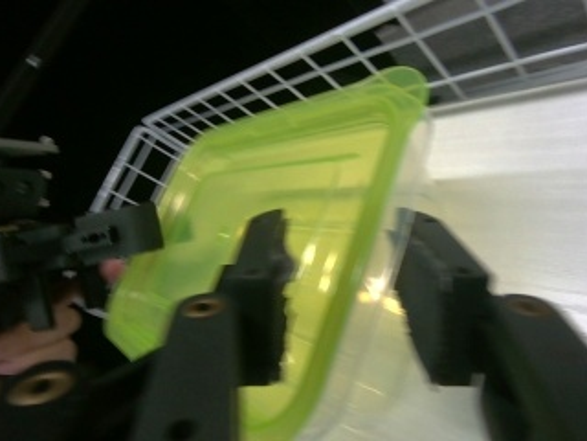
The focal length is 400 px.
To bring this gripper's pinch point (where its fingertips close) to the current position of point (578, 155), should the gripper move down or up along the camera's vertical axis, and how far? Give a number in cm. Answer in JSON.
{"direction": "up", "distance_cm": 2.7}

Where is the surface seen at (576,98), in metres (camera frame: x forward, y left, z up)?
(0.128, -0.094, 0.041)

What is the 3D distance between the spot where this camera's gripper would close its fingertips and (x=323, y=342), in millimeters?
32

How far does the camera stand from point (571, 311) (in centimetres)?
10.6

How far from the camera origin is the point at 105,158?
105.7 centimetres

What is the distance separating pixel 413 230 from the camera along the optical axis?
0.287 ft

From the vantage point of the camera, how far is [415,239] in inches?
3.25

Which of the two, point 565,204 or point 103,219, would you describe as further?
point 103,219

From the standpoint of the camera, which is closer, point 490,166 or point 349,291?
point 349,291

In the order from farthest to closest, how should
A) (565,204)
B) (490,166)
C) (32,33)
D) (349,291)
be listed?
(32,33)
(490,166)
(565,204)
(349,291)

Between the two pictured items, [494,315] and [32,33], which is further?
[32,33]

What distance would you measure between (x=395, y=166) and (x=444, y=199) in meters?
0.056

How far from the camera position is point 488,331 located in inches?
2.56

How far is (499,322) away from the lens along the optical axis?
0.062m

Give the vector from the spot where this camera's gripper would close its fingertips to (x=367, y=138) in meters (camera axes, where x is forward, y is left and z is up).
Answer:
(0.018, -0.012, 0.033)

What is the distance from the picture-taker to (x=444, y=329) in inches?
2.71

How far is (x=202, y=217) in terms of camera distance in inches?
7.72

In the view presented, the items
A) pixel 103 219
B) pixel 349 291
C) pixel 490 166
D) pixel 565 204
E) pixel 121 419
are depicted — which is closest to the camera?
pixel 121 419

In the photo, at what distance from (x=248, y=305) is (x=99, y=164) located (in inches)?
43.41

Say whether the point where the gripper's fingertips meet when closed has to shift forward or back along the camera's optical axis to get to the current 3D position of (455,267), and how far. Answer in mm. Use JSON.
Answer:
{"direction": "back", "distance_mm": 43}

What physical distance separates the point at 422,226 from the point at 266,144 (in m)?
0.105

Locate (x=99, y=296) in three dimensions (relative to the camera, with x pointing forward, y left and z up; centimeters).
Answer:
(24.0, 11.4, -4.5)

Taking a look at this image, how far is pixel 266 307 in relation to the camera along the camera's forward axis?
0.078 m

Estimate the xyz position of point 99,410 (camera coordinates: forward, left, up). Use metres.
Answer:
(0.060, 0.029, -0.028)

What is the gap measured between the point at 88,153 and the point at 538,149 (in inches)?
43.06

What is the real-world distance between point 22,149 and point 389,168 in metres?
0.231

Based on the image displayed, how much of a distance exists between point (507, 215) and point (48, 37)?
113.5 cm
